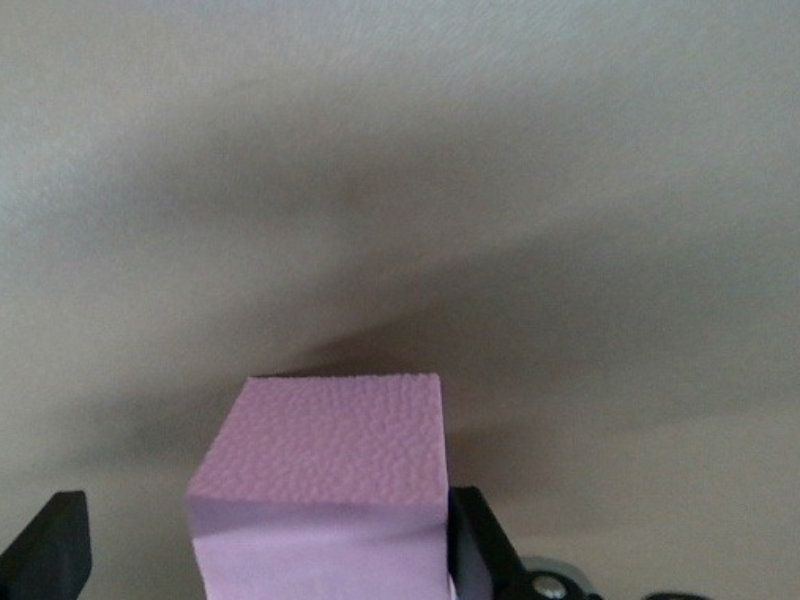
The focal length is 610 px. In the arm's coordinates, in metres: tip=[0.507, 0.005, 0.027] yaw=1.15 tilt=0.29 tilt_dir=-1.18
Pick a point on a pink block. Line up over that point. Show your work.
Pink block: at (317, 490)
Going straight down, the gripper lands at: (269, 498)
Gap right in the picture: about 0.018 m
Gap up in the picture: about 0.022 m
Picture right, in the arm's axes = (cos(yaw), sin(yaw)) = (cos(1.15), sin(1.15)) = (0.408, 0.913)
Picture up, in the arm's axes = (-sin(yaw), cos(yaw)) = (-0.913, 0.408)
Move = gap right * picture right + gap up * picture up = 0.018 * (0.408, 0.913) + 0.022 * (-0.913, 0.408) = (-0.013, 0.025) m
Goal = tip + move = (0.507, 0.005) + (-0.013, 0.025) = (0.494, 0.030) m
Distance to move = sqrt((-0.013)^2 + 0.025^2) = 0.028 m
Already lined up (within 0.02 m)? 0.028 >= 0.02, so no
